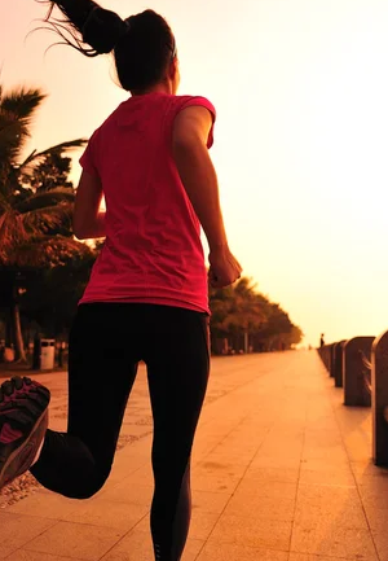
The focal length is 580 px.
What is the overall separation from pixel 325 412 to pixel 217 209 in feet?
25.0

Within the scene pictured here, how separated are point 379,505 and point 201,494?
116 cm

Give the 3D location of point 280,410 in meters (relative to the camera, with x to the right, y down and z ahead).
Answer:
(1.35, 2.03, 9.22)

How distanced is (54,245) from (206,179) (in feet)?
55.0

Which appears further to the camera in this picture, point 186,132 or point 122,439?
point 122,439

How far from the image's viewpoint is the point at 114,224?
6.19 ft

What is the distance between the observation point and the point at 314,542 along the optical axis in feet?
10.1

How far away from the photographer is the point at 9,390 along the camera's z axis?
145 cm

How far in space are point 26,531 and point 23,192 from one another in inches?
853

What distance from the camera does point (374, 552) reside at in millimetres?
2944

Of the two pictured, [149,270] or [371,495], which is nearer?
[149,270]

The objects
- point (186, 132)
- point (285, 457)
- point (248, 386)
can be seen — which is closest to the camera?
point (186, 132)

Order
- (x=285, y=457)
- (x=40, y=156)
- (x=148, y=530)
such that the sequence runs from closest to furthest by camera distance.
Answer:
(x=148, y=530) → (x=285, y=457) → (x=40, y=156)

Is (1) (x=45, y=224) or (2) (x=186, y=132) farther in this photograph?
(1) (x=45, y=224)

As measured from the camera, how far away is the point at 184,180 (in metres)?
1.76

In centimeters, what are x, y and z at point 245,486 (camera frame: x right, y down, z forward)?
(37, 149, 423)

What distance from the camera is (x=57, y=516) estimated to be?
11.2 ft

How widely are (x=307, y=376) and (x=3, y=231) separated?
34.4 feet

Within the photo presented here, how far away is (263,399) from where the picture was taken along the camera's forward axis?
35.6 feet

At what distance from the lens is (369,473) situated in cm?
476

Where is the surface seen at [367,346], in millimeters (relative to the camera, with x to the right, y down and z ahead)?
(2790, 1057, 9479)

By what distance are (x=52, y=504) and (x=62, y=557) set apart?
98 cm

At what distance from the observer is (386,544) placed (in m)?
3.06
